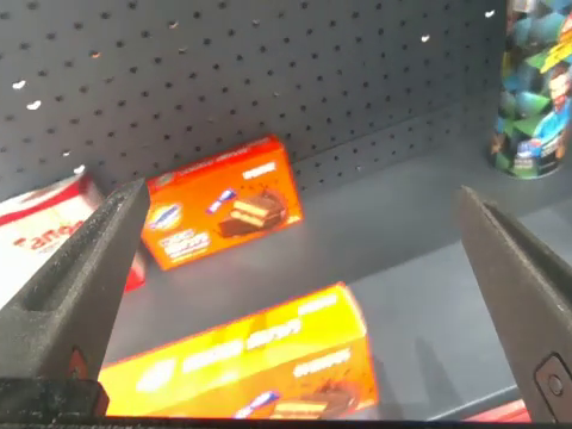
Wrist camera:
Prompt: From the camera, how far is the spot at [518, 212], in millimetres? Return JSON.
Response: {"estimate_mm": 402}

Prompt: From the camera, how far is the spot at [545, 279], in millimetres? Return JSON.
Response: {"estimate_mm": 78}

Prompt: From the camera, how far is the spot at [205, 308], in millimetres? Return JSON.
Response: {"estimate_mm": 397}

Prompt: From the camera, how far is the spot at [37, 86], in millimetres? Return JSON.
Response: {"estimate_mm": 348}

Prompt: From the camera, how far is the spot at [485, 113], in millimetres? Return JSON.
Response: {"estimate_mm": 512}

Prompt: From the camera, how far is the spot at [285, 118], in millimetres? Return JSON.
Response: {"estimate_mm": 439}

